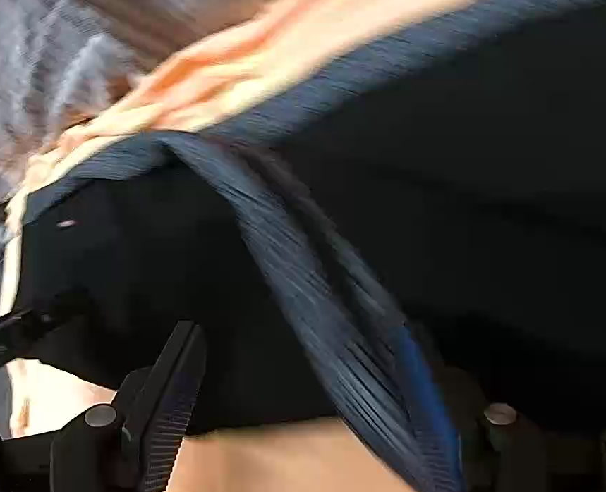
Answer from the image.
### Compute the norm of the vector from the point at [338, 17] to the point at [140, 103]. (in cm)
As the crow flies, the point at [338, 17] to the point at [140, 103] is 18 cm.

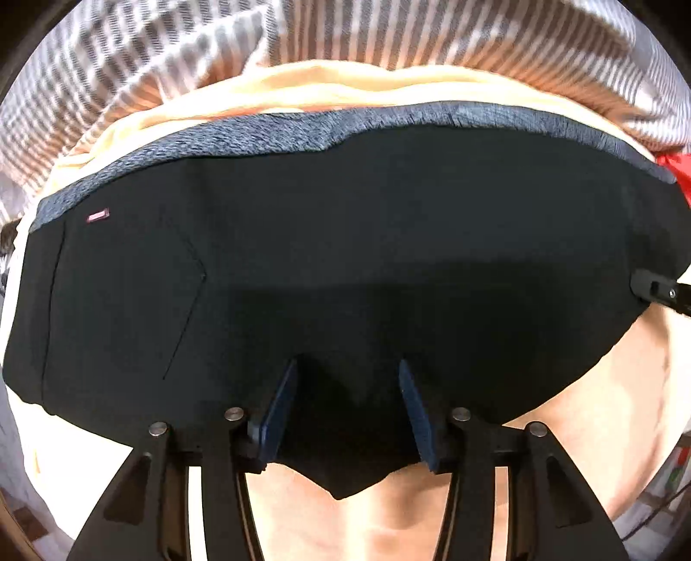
### Compute the norm of the vector from the point at [286, 223] to the point at [432, 359]. (in cm)
As the crow flies, the point at [286, 223] to the point at [432, 359] is 8 cm.

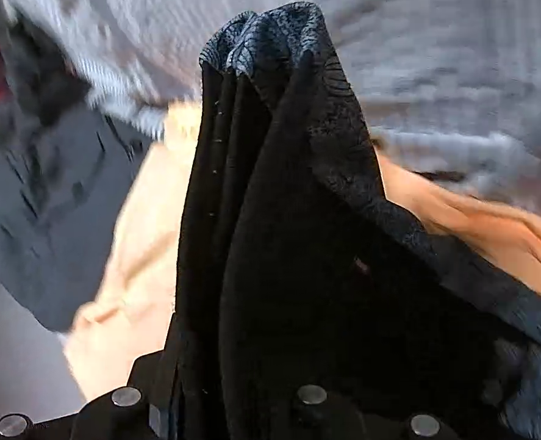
### Compute the norm of the vector from the point at [150, 216] to the point at [393, 116]. (in cm)
As the crow flies, the point at [150, 216] to the point at [393, 116] is 29 cm.

